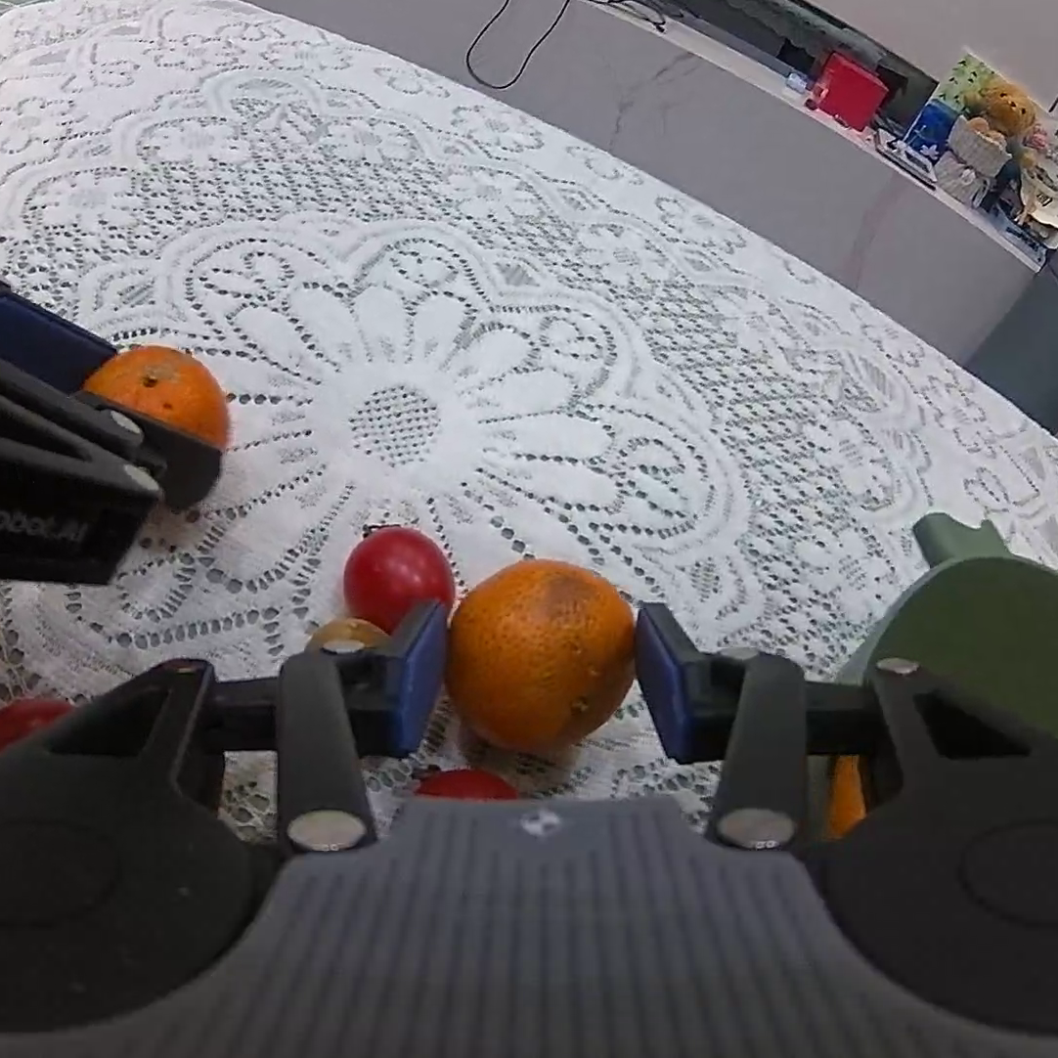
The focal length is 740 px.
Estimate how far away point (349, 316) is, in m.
0.264
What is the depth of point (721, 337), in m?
0.348
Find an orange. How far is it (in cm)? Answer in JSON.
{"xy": [541, 653], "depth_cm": 14.6}
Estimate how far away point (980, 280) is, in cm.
131.3
